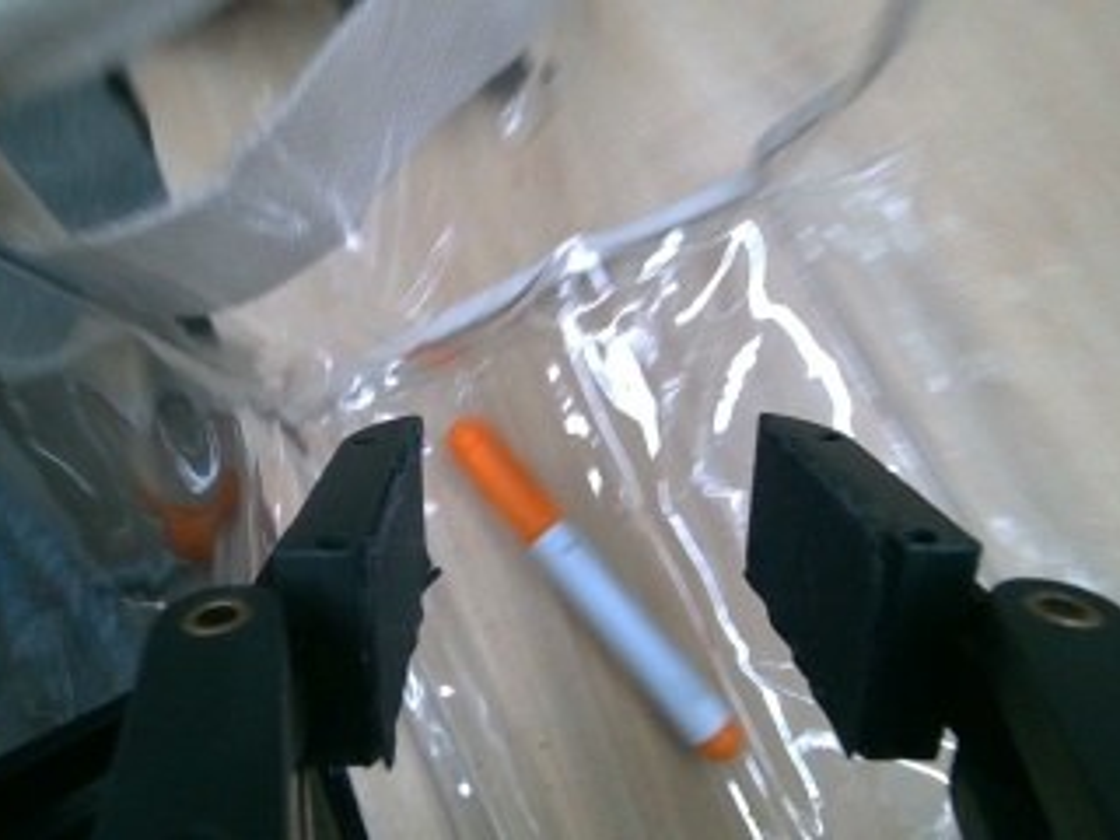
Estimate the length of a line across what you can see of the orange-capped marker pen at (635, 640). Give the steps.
Real span ≈ 13.9 cm
Opposite edges: (455, 426), (734, 757)
Span in the image = √((734 − 455)² + (757 − 426)²) = 433 px
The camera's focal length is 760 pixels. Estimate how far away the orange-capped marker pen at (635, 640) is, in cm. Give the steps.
Depth = focal length × real span ÷ span in the image = 760 × 13.9 ÷ 433 = 24.4 cm
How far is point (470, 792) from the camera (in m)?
0.240
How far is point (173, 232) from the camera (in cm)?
9.9
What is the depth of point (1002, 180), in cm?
28.6
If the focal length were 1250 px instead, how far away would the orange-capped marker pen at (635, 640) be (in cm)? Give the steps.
Depth = focal length × real span ÷ span in the image = 1250 × 13.9 ÷ 433 = 40.1 cm
